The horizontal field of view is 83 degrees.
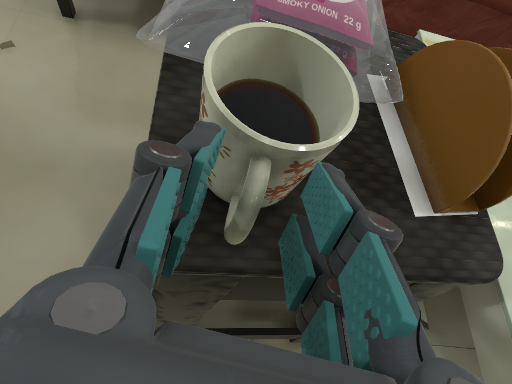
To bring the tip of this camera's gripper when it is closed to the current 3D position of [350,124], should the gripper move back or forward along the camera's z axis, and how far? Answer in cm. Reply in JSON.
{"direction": "forward", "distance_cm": 2.6}

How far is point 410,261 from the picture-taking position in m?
0.243

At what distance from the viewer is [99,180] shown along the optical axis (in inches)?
26.47

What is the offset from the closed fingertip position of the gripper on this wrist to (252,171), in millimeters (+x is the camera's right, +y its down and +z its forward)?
(-1, -17, 12)

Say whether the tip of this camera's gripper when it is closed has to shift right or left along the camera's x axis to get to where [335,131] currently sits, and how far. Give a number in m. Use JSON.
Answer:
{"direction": "right", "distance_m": 0.049}

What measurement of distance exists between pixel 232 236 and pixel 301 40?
125 mm

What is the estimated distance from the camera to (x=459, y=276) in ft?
0.821

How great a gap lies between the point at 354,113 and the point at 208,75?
8.0cm

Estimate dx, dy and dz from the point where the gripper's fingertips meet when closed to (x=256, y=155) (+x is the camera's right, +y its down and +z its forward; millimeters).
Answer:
(1, -26, 19)

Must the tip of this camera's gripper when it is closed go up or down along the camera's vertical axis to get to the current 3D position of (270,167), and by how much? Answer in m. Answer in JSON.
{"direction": "up", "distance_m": 0.019}

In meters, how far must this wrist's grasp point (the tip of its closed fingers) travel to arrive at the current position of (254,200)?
0.008

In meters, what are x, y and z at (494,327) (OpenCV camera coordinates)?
(0.272, 0.154, 0.332)

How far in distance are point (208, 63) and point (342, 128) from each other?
79 millimetres

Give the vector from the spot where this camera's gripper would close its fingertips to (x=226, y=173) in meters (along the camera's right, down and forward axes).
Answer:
(-0.017, -0.018, 0.050)

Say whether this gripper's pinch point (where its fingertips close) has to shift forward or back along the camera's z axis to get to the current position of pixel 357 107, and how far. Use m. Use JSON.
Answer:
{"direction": "forward", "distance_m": 0.032}

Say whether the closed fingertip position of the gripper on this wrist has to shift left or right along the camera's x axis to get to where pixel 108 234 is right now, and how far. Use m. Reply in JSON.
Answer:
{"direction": "left", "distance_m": 0.027}

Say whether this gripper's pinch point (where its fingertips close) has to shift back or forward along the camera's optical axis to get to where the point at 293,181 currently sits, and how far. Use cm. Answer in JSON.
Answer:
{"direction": "forward", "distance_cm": 5.3}

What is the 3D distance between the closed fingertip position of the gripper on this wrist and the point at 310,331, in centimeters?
5.4

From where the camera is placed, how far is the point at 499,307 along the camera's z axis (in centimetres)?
32.9

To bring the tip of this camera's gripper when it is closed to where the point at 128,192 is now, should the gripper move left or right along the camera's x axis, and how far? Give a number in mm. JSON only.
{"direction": "left", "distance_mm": 31}
